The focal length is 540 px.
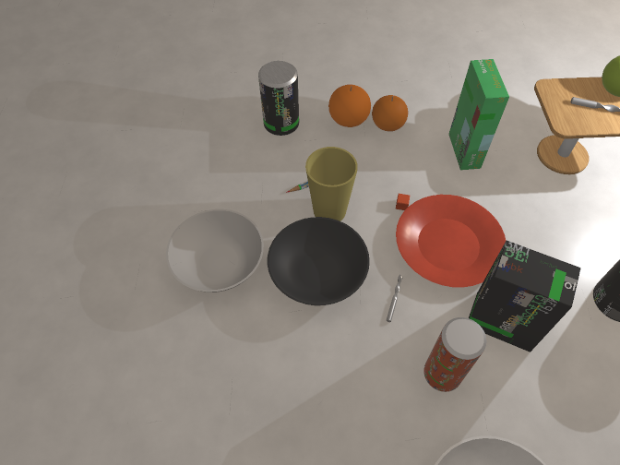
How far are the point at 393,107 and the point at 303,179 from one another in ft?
0.671

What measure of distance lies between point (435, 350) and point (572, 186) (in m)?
0.451

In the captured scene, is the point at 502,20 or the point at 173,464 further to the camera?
the point at 502,20

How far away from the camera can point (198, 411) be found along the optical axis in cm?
72.5

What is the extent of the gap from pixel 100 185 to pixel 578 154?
0.840 m

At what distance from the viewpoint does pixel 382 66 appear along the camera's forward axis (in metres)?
1.098

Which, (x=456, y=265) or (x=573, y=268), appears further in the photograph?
(x=456, y=265)

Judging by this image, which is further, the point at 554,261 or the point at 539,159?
the point at 539,159

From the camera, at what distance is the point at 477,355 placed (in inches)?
24.74

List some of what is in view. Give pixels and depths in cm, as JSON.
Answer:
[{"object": "plate", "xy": [449, 240], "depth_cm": 86.5}, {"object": "box", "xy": [524, 295], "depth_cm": 66.6}]

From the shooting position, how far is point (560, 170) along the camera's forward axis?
3.078 ft

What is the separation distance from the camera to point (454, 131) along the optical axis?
962mm

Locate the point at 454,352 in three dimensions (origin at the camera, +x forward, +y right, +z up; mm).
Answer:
(630, 168, -140)

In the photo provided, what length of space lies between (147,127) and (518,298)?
0.709 m

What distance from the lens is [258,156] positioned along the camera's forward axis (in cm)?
96.9

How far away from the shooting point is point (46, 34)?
115.6 centimetres

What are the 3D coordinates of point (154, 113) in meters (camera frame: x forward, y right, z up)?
(1.028, -0.292, 0.223)

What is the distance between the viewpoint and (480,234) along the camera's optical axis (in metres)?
0.868
